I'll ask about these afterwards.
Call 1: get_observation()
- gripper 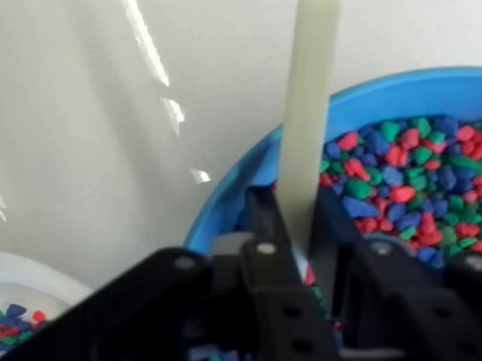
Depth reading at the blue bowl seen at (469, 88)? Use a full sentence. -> The blue bowl seen at (469, 88) has a depth from the camera of 17.9 centimeters.
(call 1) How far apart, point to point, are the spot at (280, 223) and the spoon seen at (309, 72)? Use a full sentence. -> From the spot at (280, 223) to the spoon seen at (309, 72) it is 4.0 centimeters.
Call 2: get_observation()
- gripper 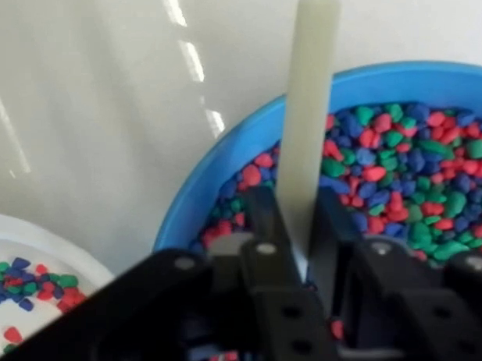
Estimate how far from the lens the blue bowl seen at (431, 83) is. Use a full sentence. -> The blue bowl seen at (431, 83) has a depth from the camera of 19.3 centimeters.
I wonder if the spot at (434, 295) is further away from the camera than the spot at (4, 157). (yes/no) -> no
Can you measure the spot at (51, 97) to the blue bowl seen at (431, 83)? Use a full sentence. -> The direct distance between the spot at (51, 97) and the blue bowl seen at (431, 83) works out to 15.8 centimeters.
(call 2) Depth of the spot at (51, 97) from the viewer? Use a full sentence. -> The spot at (51, 97) has a depth from the camera of 25.1 centimeters.
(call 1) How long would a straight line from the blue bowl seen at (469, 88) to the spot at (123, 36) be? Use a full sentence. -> The distance separating the blue bowl seen at (469, 88) and the spot at (123, 36) is roughly 13.3 centimeters.
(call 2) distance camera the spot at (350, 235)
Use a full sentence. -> The estimated depth of the spot at (350, 235) from the camera is 14.0 centimeters.
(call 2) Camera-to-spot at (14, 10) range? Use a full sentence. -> The spot at (14, 10) lies at roughly 24.4 centimeters from the camera.
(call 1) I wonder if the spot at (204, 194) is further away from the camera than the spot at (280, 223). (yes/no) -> yes
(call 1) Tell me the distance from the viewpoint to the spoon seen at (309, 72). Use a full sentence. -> The spoon seen at (309, 72) appears at a camera distance of 15.1 centimeters.
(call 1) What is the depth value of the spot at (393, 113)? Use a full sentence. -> Relative to the camera, the spot at (393, 113) sits at a depth of 19.2 centimeters.
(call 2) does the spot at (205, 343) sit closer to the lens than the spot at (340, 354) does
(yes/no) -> no
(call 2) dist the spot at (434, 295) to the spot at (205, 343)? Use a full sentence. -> A string stretched from the spot at (434, 295) to the spot at (205, 343) would measure 4.7 centimeters.
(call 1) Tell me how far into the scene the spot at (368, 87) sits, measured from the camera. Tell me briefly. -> The depth of the spot at (368, 87) is 17.2 centimeters.
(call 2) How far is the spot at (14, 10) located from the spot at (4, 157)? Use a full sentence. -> In the real scene, the spot at (14, 10) and the spot at (4, 157) are separated by 6.7 centimeters, point to point.
